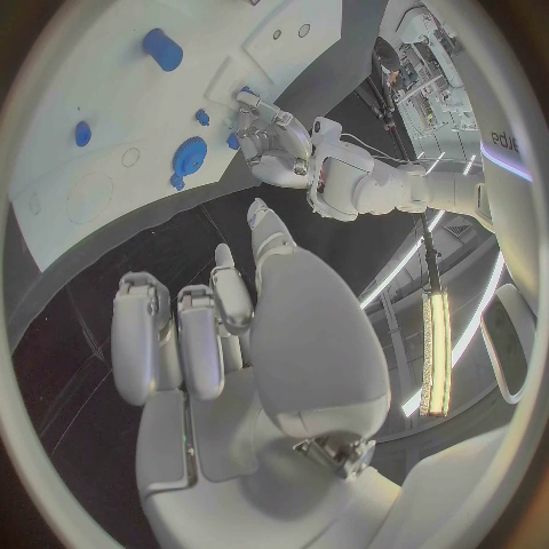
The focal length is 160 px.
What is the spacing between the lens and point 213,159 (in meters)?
0.279

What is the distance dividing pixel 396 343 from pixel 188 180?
2.811m

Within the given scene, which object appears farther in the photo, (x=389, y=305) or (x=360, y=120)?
(x=389, y=305)

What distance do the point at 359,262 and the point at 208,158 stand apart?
1156mm

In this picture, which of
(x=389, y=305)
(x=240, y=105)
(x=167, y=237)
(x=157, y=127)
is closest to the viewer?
(x=157, y=127)

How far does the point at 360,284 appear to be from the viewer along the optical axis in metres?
1.150

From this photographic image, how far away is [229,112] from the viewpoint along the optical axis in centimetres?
19.4

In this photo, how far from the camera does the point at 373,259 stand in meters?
1.091

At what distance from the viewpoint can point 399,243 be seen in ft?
3.586

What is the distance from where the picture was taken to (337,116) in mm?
519

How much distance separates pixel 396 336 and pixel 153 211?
2889 millimetres

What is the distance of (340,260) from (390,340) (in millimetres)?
2175

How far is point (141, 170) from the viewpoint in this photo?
0.480 feet

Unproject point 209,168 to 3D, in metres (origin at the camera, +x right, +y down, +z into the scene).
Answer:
(-0.133, -0.188, 0.298)

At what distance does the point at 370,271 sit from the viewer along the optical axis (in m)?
1.126

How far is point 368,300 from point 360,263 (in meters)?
1.417

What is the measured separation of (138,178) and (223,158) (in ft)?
0.665

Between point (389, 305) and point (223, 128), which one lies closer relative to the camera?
point (223, 128)

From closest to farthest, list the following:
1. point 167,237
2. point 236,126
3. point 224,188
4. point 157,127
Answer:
point 157,127 < point 236,126 < point 224,188 < point 167,237

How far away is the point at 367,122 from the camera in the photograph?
50.7 centimetres

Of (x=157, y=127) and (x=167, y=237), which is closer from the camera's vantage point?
(x=157, y=127)

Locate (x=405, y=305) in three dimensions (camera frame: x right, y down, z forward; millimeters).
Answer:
(2559, 478, 2236)

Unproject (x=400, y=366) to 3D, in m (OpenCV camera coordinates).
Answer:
(1.877, 1.059, 1.592)
